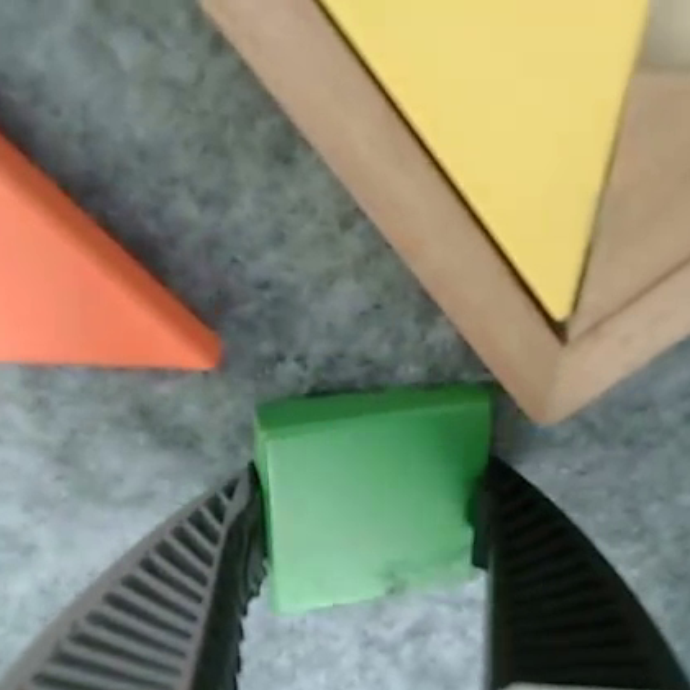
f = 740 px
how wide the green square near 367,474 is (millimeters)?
33
